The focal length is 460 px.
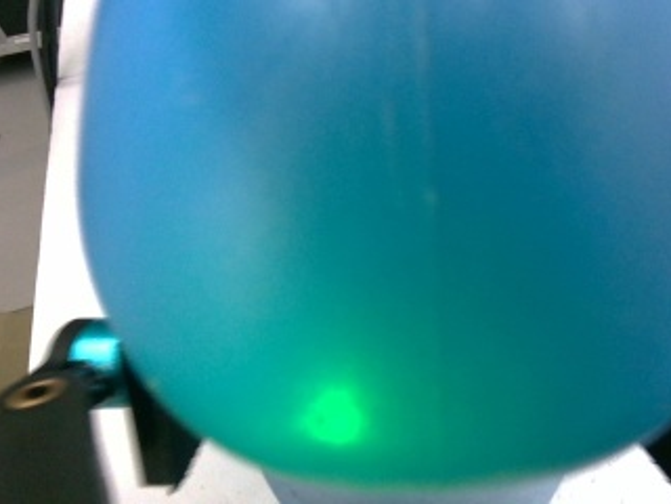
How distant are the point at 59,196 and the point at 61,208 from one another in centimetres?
1.3

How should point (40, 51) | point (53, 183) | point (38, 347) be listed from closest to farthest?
point (38, 347) → point (53, 183) → point (40, 51)

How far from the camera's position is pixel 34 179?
1.317 m

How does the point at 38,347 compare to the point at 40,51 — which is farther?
the point at 40,51

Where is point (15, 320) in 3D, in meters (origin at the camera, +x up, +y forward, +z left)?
(-0.055, 0.377, 0.257)

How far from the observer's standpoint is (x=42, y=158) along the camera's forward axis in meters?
1.377

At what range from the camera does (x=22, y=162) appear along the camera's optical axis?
1.376 meters

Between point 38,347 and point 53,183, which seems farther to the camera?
point 53,183

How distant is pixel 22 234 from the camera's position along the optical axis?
3.882ft

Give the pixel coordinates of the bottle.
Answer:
[424,229]

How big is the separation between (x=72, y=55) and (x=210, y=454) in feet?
1.251

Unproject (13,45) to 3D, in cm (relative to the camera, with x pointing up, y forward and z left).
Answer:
(65.0, 147.0, 100.9)

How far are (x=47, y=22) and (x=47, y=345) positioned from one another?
1.039 ft

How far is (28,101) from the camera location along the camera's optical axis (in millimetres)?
1598

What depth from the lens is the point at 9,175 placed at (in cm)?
134.3

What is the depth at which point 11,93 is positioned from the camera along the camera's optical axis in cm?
164.4

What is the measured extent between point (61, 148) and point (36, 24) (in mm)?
144

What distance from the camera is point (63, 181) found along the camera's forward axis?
11.76 inches
